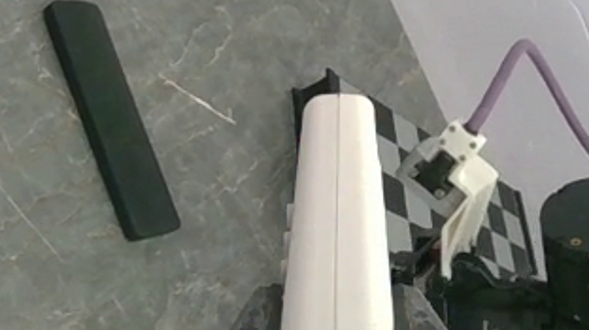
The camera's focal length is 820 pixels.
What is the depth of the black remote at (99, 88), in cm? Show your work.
Physical span ≈ 15.1 cm
Opposite edges: (66, 1), (155, 236)
Apparent span = √((155 - 66)² + (236 - 1)²) = 251 px
Depth = focal length × physical span / apparent span = 820 × 15.1 / 251 = 49.3 cm
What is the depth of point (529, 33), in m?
0.860
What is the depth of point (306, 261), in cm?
13.0
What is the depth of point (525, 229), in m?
0.845
